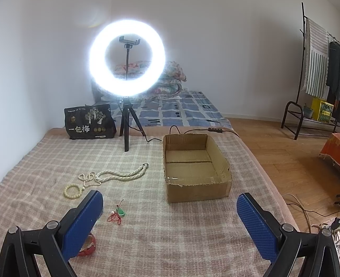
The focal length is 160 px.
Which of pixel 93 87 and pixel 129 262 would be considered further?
pixel 93 87

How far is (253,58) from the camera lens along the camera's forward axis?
1561 millimetres

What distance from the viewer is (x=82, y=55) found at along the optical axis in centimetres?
97.1

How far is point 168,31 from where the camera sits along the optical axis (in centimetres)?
146.4

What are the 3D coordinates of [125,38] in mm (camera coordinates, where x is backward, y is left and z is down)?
(-453, 148, -334)

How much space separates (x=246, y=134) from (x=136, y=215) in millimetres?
1489

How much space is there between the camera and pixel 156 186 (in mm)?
428

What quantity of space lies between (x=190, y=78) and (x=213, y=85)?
27.7cm

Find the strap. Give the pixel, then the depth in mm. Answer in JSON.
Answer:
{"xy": [88, 247], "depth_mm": 235}

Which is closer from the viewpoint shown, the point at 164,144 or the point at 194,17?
the point at 164,144

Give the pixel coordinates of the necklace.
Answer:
(114, 174)

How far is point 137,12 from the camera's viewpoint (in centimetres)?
133.6

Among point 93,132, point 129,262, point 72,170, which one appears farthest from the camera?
point 93,132

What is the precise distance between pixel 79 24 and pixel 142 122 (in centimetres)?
88.1

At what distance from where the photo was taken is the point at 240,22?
4.478ft

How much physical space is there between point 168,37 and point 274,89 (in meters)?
1.46

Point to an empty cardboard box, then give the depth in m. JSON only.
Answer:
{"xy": [195, 168], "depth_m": 0.495}

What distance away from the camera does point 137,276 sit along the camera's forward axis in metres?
0.21

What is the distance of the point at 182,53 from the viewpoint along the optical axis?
158.1 centimetres

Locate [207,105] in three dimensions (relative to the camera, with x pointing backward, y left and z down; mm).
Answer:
(-1231, -298, -255)
